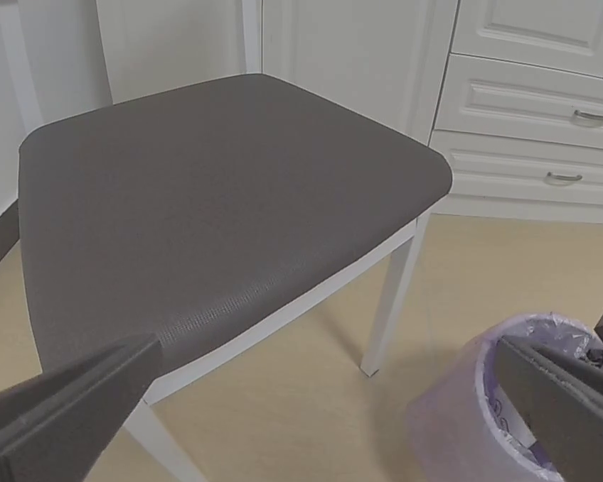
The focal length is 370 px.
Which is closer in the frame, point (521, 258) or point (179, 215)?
point (179, 215)

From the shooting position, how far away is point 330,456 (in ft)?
1.81

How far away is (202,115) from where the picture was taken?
0.41 meters

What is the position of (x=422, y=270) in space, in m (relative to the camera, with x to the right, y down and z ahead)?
(0.277, 0.075, 0.842)

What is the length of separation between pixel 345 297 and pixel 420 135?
41.0 cm

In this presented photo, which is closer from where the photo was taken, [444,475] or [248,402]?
[444,475]

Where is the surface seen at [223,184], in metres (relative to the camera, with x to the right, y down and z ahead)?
(-0.068, -0.048, 0.314)

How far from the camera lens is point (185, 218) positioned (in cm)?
28.2

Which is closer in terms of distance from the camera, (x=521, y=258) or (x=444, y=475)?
(x=444, y=475)

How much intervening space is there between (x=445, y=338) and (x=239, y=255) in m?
0.58

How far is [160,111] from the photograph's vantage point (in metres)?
0.41

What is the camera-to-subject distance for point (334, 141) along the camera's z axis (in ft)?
1.23

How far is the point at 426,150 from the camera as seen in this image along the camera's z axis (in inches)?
14.75

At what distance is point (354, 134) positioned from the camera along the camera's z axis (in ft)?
1.28

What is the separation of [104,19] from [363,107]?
2.062 feet

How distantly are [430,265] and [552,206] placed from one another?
43.8 centimetres

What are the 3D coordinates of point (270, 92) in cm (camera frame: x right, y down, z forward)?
(-4.4, -19.8, 46.9)

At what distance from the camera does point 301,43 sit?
0.69 metres

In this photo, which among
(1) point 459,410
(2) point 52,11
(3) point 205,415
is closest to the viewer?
(1) point 459,410

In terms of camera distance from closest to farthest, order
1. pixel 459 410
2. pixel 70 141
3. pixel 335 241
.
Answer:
pixel 335 241 < pixel 70 141 < pixel 459 410

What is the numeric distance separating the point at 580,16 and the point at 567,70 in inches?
4.92

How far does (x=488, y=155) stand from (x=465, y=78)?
22.0cm

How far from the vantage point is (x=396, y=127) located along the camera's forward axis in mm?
808
